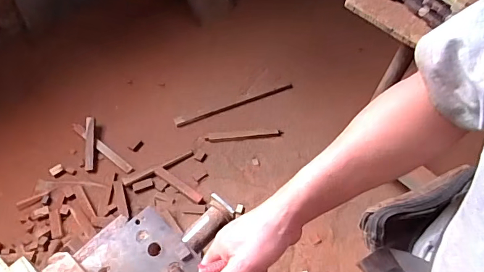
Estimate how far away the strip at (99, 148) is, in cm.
152.9
